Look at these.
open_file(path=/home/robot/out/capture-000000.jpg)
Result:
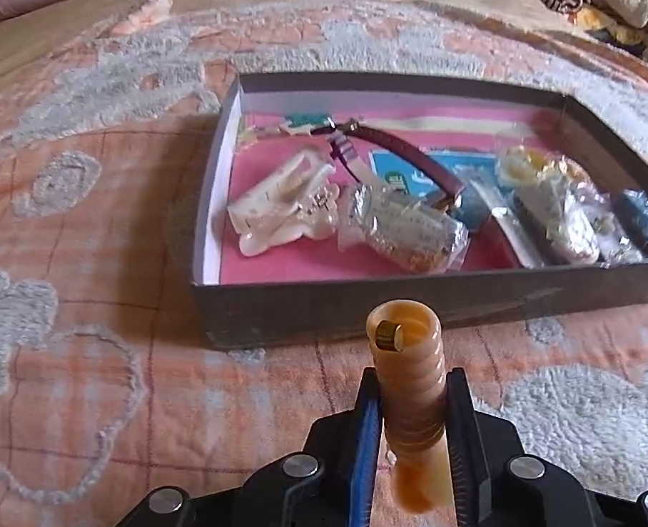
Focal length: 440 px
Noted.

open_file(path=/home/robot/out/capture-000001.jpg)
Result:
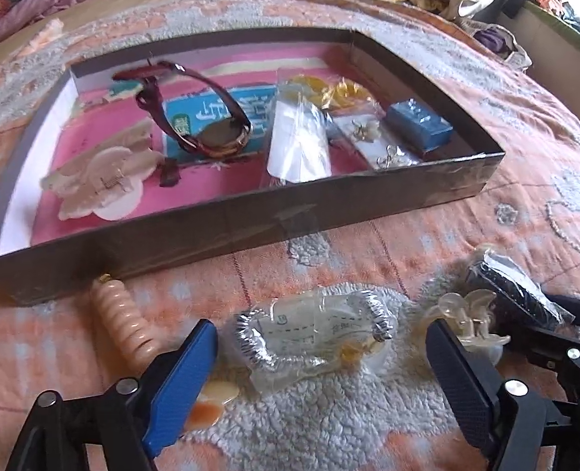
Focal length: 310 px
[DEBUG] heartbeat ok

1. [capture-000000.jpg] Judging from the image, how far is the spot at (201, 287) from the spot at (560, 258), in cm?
Roughly 17.5 cm.
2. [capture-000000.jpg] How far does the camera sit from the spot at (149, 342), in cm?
Roughly 18.7 cm.
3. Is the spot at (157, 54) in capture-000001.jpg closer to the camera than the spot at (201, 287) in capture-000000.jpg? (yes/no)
No.
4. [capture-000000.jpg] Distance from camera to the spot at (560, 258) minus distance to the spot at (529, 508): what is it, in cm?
Roughly 14.1 cm.
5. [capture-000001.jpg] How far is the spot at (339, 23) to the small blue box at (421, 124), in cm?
Roughly 36.1 cm.
